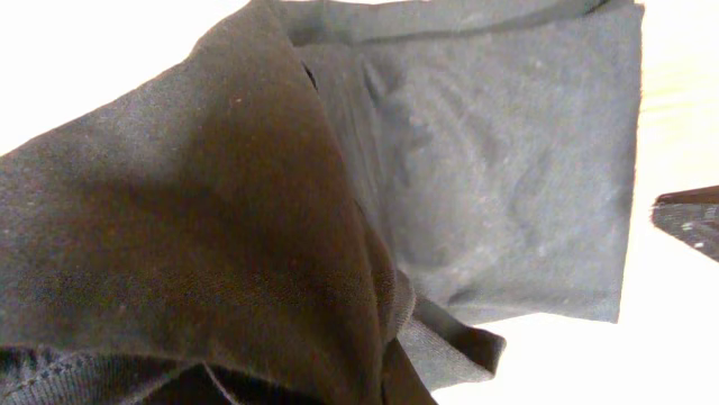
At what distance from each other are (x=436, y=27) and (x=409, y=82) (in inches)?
1.40

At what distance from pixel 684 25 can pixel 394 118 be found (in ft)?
0.596

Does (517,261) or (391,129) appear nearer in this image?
(391,129)

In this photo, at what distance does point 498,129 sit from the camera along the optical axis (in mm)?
227

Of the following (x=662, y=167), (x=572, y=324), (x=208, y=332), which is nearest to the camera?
(x=208, y=332)

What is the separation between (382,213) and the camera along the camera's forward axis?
23.8 cm

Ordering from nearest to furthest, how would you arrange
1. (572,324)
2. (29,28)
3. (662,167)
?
(29,28), (662,167), (572,324)

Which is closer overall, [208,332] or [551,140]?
[208,332]

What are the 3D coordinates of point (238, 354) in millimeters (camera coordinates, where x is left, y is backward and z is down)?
(20, -60, 25)

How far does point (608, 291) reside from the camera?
258 mm

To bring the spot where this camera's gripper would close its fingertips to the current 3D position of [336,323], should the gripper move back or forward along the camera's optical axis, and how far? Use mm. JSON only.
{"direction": "back", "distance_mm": 23}

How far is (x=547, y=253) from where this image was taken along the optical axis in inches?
9.80

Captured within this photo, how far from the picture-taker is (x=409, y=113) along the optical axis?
22.2 centimetres

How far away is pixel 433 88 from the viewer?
22.0cm

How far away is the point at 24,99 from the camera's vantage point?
0.213 metres

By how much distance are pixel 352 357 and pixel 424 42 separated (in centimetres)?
19.8

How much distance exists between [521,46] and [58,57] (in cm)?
27.1

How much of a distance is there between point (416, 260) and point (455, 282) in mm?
33

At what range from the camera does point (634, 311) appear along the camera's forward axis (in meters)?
0.269

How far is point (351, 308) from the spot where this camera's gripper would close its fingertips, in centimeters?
2.3

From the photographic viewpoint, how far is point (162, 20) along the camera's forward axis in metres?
0.206

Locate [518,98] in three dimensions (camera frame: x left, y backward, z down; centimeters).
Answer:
(-9.6, -22.3, -6.4)

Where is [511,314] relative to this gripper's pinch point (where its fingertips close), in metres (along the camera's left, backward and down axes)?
(-0.110, -0.168, 0.047)

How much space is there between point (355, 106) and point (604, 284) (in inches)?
8.40

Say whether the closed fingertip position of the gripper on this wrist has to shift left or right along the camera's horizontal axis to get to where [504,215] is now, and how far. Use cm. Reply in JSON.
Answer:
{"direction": "right", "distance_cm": 9.6}

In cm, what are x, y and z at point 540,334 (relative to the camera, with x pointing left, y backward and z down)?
(-13.4, -27.1, 9.8)

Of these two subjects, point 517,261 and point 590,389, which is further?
point 590,389
